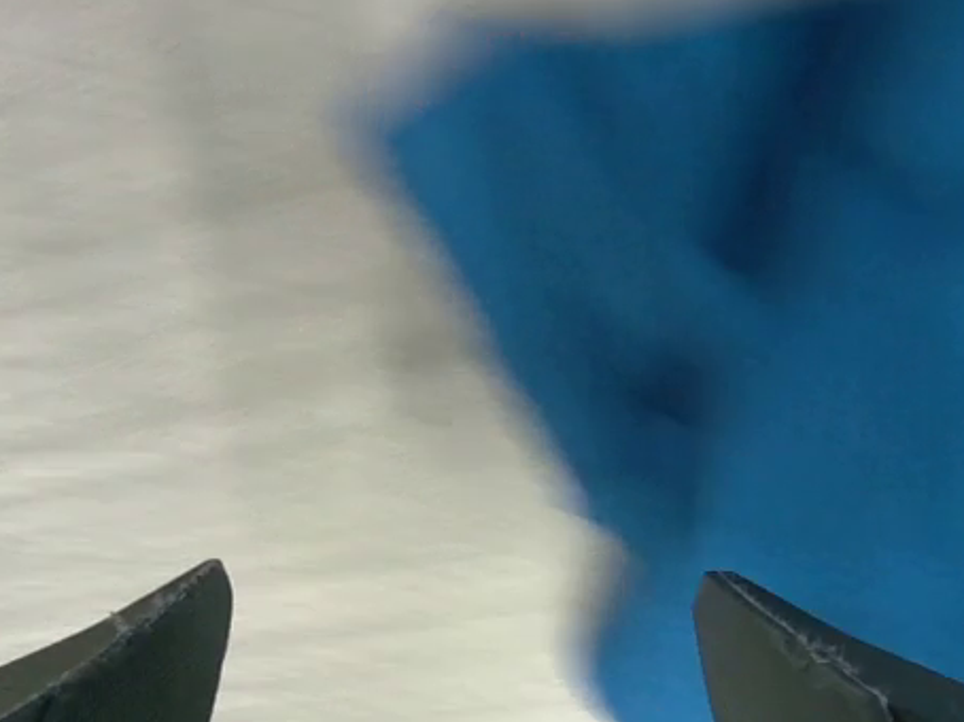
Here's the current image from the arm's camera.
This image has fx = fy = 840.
Input: Quick one: is the blue cloth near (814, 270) leftward of the tool tip? (yes/no)
Output: no
Input: Does the TCP fall short of the blue cloth after 2.8 centimetres along its heading? (yes/no)
Output: yes
